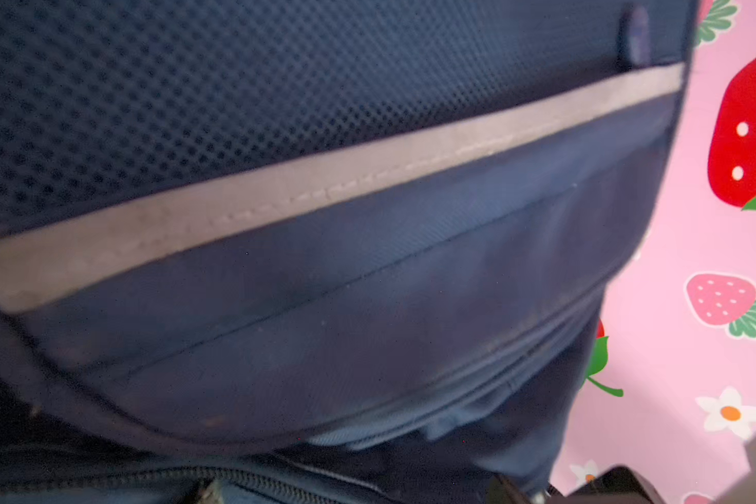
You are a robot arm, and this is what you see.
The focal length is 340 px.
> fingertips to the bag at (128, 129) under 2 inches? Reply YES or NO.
NO
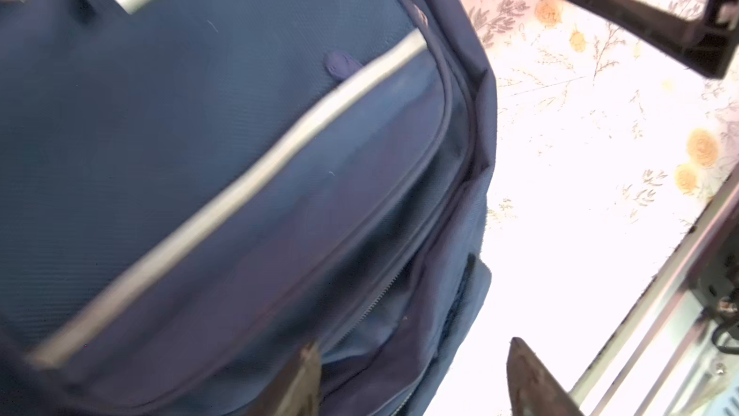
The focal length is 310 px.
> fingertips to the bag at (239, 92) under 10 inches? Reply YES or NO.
YES
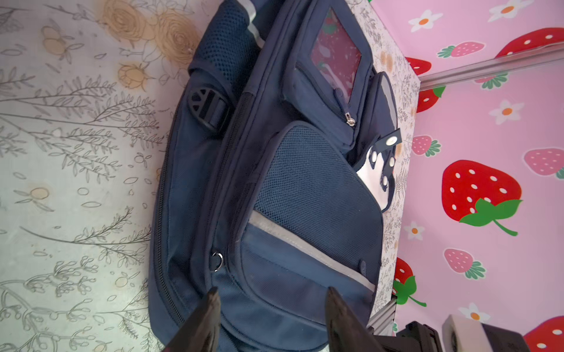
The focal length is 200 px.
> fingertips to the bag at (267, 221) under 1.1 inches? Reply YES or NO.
NO
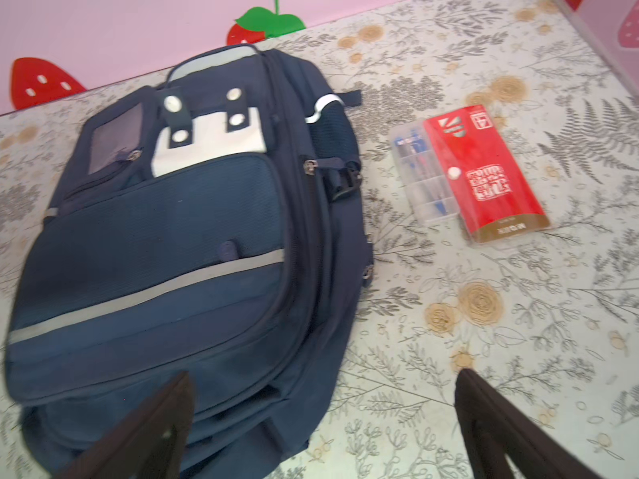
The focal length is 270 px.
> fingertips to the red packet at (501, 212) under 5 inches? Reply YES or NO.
NO
